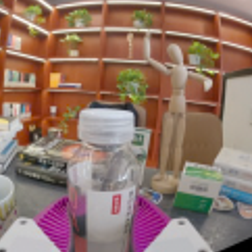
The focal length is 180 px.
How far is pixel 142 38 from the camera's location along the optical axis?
2290 mm

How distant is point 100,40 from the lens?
7.253 ft

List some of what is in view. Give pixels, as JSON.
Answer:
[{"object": "clear plastic water bottle", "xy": [105, 196]}]

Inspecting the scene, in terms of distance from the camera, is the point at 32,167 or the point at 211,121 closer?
the point at 32,167

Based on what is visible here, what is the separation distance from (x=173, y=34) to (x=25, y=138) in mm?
2507

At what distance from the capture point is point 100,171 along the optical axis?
0.097m

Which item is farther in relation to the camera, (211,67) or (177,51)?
(211,67)

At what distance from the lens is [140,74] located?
2.196 metres

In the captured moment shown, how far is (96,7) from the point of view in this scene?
7.402ft

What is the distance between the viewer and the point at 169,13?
2174 millimetres

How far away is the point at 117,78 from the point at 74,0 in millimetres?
1377

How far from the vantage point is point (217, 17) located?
6.298 ft

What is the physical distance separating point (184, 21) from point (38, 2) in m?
2.105

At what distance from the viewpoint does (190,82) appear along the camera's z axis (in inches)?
90.95

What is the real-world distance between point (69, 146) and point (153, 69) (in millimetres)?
2104

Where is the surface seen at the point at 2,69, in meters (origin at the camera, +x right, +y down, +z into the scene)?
(-1.245, -0.580, 1.491)

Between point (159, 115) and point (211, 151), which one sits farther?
point (159, 115)

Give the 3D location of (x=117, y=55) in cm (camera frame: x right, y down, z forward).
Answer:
(-9.7, -97.9, 239.2)
